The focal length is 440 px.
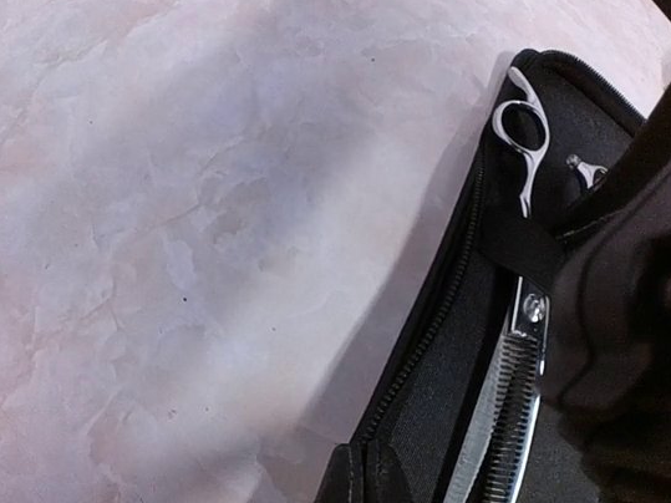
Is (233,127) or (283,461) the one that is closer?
(283,461)

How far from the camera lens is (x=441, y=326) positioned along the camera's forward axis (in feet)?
0.39

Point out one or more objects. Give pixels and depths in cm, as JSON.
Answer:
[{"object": "table", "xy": [182, 219], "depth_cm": 11.7}, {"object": "toothed scissors", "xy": [504, 406], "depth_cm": 11.2}]

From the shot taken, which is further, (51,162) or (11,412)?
(51,162)

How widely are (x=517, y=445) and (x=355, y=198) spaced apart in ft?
0.29

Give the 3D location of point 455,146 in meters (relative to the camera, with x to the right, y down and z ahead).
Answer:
(0.043, -0.038, 0.152)

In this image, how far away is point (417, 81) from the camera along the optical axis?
159 mm

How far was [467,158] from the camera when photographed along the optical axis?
152 millimetres

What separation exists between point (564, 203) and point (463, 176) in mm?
41

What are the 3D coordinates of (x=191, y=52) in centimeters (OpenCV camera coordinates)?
(-5.1, -6.9, 13.7)

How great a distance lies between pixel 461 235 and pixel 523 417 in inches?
2.29

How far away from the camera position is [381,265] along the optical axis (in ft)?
0.42

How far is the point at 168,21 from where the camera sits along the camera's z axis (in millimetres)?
140

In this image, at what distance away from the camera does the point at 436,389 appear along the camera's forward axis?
0.370ft

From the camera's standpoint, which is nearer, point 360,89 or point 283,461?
point 283,461

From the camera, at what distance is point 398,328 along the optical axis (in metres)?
0.12

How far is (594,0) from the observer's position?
9.78 inches

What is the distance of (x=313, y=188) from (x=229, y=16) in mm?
79
